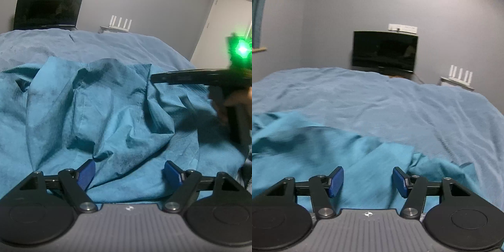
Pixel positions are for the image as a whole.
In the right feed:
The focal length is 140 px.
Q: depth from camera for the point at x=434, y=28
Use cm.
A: About 142.7 centimeters from the camera.
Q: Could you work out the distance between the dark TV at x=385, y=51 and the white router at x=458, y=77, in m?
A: They're about 0.968 meters apart.
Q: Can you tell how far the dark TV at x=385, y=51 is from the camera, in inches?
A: Somewhere near 62.0 inches.
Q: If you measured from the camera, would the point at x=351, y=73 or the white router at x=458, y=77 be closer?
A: The point at x=351, y=73.
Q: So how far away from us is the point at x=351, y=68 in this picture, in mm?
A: That's 1938 millimeters.
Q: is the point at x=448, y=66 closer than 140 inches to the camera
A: yes
